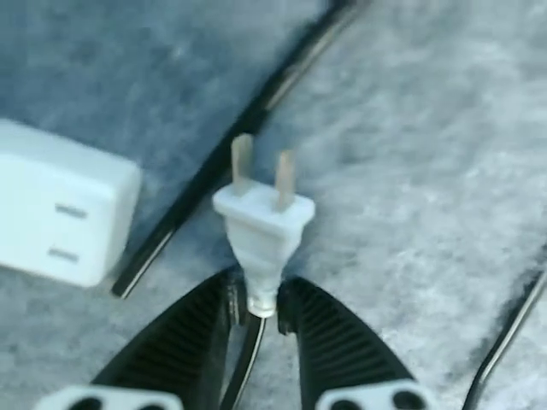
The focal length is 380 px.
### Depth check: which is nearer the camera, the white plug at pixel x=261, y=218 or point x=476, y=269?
the white plug at pixel x=261, y=218

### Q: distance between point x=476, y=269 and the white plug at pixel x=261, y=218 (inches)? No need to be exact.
approx. 3 inches

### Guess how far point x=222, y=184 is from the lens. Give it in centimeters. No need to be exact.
approx. 12 centimeters

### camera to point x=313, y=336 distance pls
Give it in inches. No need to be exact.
approx. 4 inches

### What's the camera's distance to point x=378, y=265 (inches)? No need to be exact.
approx. 5 inches

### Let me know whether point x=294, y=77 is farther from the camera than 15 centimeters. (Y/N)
N

